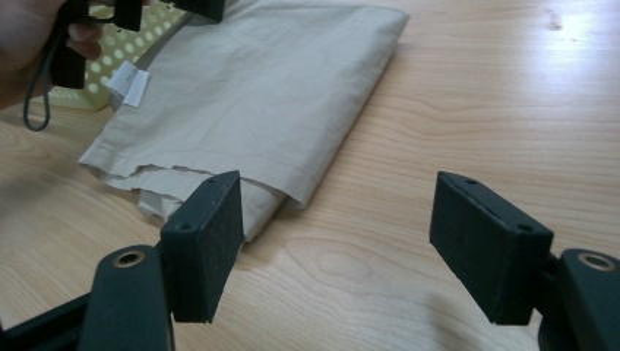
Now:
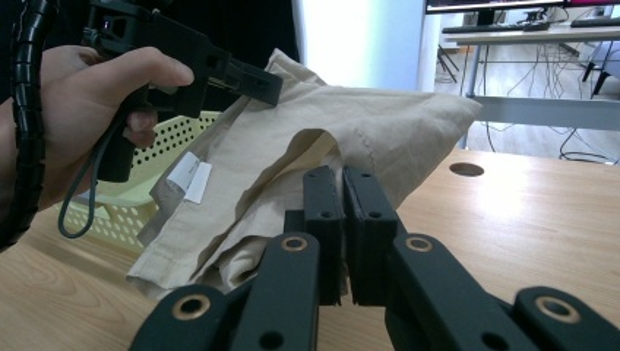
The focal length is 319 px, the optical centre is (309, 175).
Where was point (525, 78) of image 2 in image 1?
out of view
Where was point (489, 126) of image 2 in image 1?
out of view
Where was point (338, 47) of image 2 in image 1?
out of view
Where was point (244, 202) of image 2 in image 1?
moved
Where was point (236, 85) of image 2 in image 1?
moved
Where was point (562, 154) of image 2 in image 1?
out of view
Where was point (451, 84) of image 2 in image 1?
out of view
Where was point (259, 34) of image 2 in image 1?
out of view
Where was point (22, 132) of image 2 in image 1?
out of view
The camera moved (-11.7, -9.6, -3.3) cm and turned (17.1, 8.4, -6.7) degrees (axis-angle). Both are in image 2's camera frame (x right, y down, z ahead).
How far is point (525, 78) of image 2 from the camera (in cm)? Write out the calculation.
Match in image 1: out of view, so can't triangulate
Estimated depth ≈ 193.4 cm
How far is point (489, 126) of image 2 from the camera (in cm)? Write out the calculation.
Match in image 1: out of view, so can't triangulate
Estimated depth ≈ 239.3 cm
